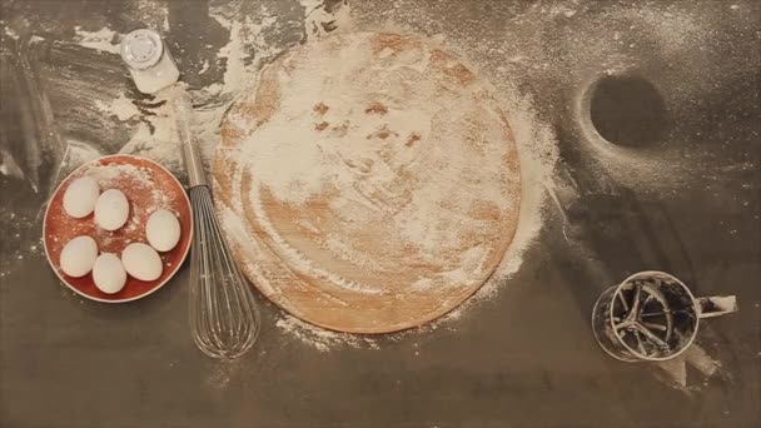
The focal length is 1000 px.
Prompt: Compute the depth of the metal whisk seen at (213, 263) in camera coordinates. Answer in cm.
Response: ~128.2 cm

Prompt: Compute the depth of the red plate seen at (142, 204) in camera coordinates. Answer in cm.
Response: ~127.8 cm

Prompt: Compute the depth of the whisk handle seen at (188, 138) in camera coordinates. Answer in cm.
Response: ~129.2 cm

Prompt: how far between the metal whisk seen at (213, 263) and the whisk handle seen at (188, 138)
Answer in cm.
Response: ~16.5 cm

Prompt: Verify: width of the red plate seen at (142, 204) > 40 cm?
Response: no

